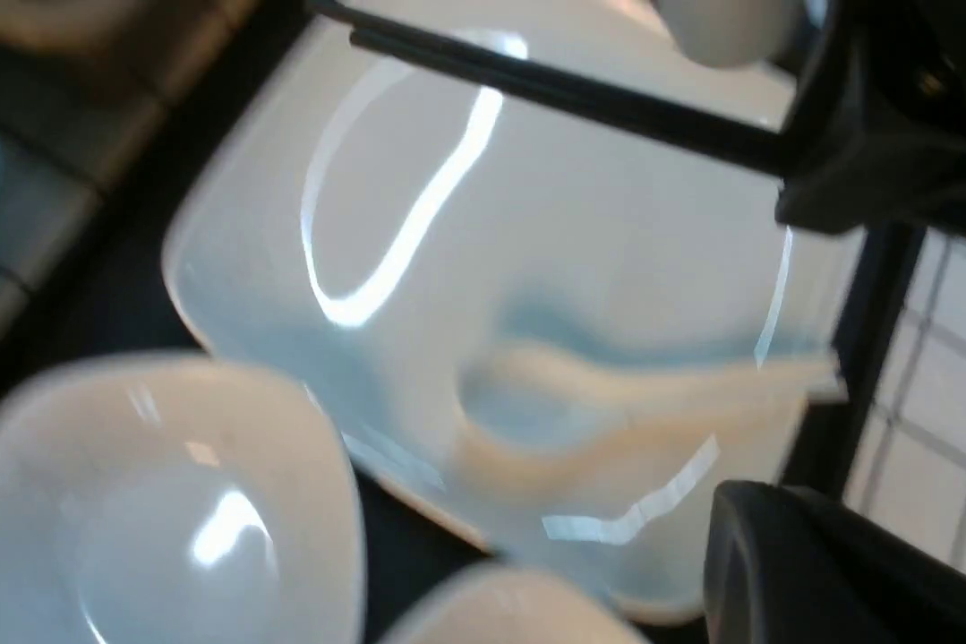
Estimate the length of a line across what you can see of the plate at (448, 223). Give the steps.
Real size ≈ 24.7 cm
Edge pixels: (206, 170), (791, 439)
Apparent size = √((791 - 206)² + (439 - 170)²) = 644 px
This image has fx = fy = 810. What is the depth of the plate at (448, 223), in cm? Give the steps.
Distance = focal length × real size / apparent size = 810 × 24.7 / 644 = 31.1 cm
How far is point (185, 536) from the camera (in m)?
0.277
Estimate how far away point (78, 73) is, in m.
0.323
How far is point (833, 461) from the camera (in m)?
0.318
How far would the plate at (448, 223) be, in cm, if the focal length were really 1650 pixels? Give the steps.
Distance = focal length × real size / apparent size = 1650 × 24.7 / 644 = 63.3 cm
